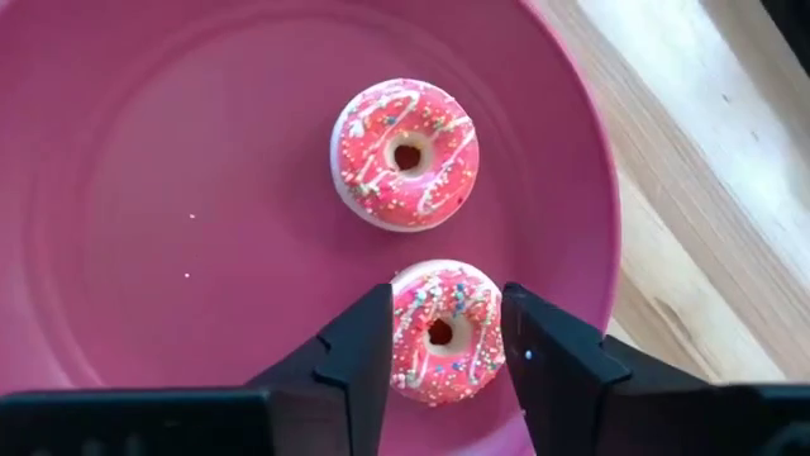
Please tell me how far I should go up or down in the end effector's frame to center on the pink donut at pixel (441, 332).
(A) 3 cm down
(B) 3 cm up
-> A
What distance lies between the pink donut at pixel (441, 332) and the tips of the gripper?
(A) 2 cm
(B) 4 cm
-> B
